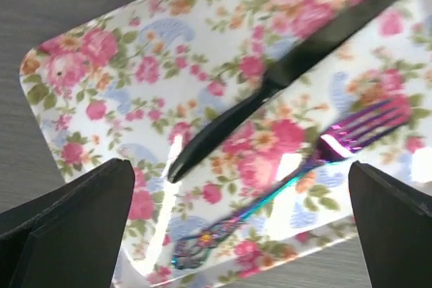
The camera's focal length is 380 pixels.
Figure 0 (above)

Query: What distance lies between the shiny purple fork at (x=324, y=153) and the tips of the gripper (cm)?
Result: about 14.3 cm
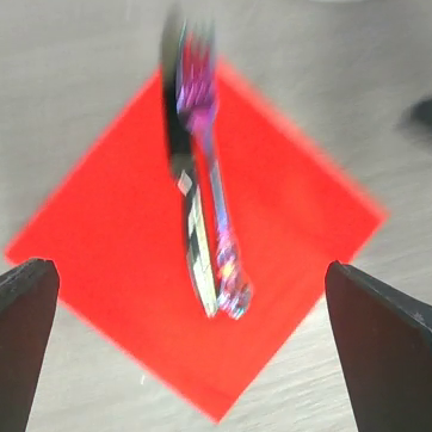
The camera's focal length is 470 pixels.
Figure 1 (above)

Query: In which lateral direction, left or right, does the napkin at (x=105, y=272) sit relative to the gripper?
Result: left
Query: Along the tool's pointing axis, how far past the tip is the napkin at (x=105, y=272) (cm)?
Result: about 10.3 cm
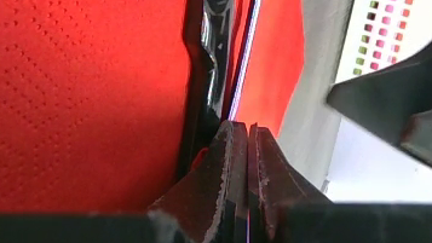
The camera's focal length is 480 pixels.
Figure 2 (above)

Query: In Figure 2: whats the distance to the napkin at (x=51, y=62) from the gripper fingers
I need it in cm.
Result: about 8.4 cm
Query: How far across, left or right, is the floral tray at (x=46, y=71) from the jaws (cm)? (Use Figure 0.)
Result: 14.8 cm to the left
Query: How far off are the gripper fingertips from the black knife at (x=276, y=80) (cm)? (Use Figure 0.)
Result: about 13.2 cm
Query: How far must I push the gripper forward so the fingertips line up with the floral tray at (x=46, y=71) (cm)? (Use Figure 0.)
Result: about 12.8 cm
